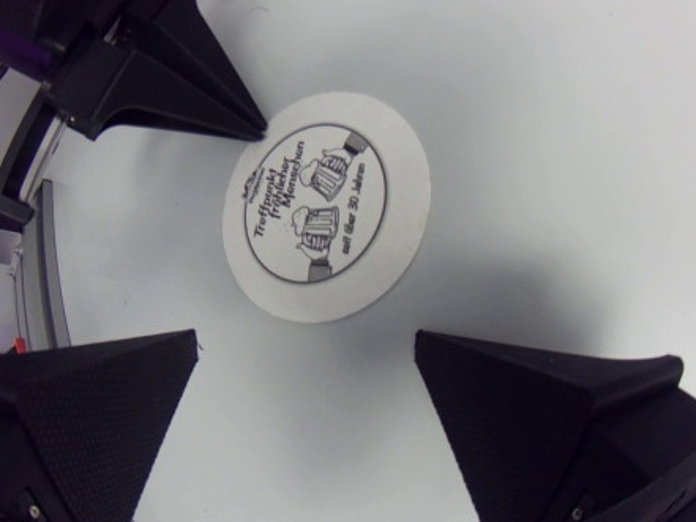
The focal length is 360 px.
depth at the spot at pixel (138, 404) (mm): 70
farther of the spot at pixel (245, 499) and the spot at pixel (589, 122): spot at pixel (245, 499)
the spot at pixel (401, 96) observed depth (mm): 135
